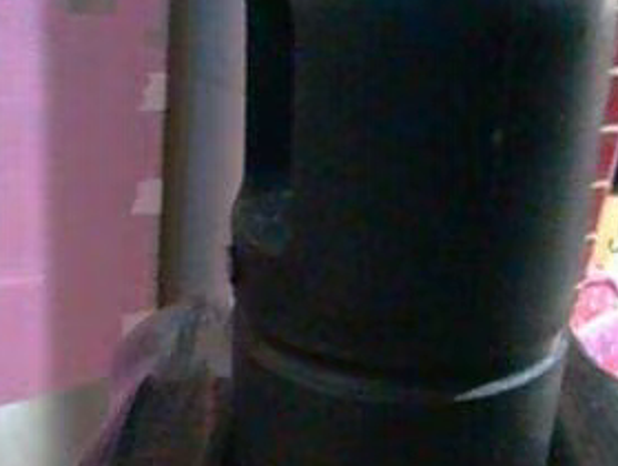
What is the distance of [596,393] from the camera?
73mm

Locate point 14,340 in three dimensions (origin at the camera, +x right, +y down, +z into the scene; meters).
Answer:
(-0.277, 0.101, 0.831)

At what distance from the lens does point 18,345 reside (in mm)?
836

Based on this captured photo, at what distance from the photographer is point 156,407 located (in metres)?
0.07

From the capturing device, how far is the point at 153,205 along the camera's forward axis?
907 millimetres

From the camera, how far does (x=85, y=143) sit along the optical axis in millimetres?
831

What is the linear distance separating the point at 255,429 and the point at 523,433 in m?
0.02

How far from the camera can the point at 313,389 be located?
0.190ft

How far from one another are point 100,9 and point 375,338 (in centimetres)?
80.3

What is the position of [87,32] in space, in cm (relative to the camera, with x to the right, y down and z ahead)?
(-19.7, -17.6, 80.6)

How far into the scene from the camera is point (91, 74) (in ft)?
2.68

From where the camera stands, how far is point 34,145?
79.4 cm

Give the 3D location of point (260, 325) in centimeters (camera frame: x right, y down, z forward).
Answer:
(-0.3, 0.6, 6.1)

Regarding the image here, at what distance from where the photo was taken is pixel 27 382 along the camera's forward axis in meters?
0.85
